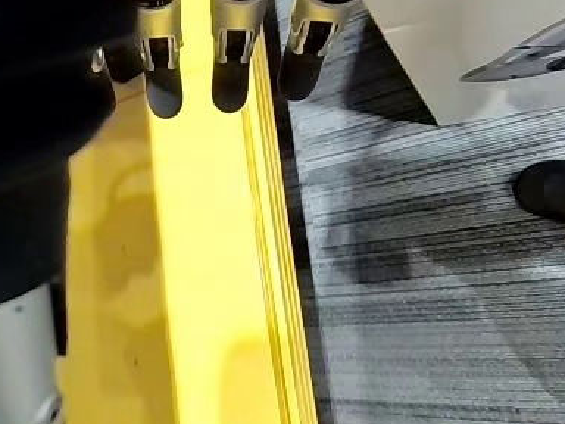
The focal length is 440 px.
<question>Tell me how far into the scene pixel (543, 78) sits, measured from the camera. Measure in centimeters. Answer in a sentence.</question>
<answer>The photo places pixel (543, 78) at a depth of 42.9 cm.</answer>
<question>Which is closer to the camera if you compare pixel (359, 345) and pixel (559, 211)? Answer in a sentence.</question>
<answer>In this photo, of pixel (359, 345) and pixel (559, 211), the one closer to the camera is pixel (559, 211).</answer>
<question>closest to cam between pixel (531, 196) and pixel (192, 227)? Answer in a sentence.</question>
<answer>Pixel (531, 196) and pixel (192, 227) differ in depth, and the closer of them is pixel (192, 227).</answer>
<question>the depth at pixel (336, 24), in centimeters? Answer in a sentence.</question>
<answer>In camera coordinates, pixel (336, 24) has a depth of 12.4 cm.</answer>
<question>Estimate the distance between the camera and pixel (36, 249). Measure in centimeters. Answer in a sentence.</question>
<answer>From the viewpoint of this photo, pixel (36, 249) is 6.2 cm away.</answer>
